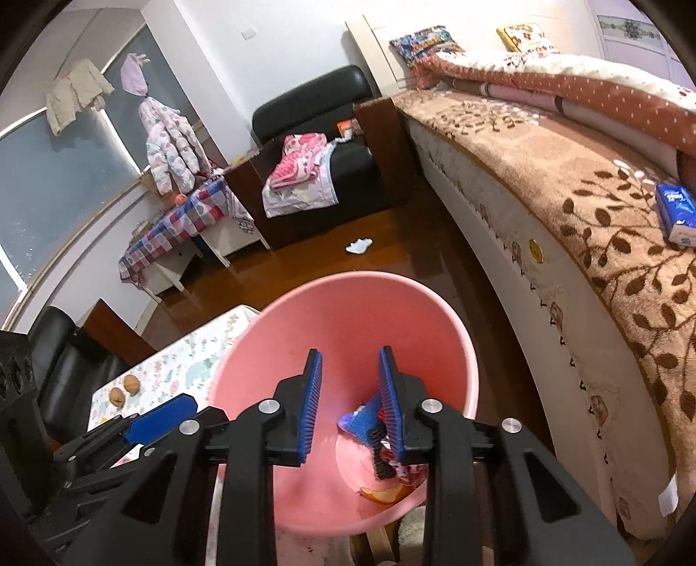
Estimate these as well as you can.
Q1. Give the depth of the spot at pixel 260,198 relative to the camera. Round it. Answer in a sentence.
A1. The spot at pixel 260,198 sits 1.3 m from the camera.

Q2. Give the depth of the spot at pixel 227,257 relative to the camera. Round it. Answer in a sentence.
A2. The spot at pixel 227,257 sits 1.7 m from the camera.

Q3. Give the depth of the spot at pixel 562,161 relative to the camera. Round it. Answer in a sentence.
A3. The spot at pixel 562,161 sits 0.3 m from the camera.

